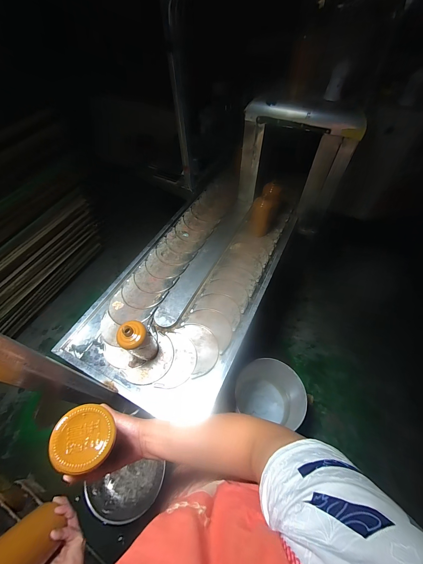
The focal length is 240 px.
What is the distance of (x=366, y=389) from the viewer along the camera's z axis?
54.33 inches

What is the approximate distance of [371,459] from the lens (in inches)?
47.96

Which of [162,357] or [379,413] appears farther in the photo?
[379,413]

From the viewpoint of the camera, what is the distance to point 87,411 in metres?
0.326

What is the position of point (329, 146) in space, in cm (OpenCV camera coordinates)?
(42.9, -49.4, 86.9)

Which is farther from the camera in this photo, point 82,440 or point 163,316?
point 163,316

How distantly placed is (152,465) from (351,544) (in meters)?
1.155

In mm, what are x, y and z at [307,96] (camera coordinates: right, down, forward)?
(338, -654, 842)

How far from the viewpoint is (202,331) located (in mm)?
827

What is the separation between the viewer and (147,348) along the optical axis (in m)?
0.752

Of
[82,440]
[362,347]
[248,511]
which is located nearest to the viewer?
[248,511]

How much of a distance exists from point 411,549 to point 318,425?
132.0 cm

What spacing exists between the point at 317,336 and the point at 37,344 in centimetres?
178.6

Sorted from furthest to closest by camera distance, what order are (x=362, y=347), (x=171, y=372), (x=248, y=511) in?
(x=362, y=347), (x=171, y=372), (x=248, y=511)

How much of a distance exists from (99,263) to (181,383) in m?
1.464

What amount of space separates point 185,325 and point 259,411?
73.9 centimetres

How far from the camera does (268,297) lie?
1577mm

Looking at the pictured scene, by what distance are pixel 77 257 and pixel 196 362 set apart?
1.387 metres

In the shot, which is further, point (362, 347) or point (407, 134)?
point (362, 347)

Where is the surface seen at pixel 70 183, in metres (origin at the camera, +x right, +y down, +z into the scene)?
(-0.921, -0.639, 1.553)

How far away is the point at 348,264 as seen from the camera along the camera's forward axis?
151.3 cm

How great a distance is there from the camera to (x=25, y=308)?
149.2cm

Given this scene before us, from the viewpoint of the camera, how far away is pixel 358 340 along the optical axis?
1485 mm
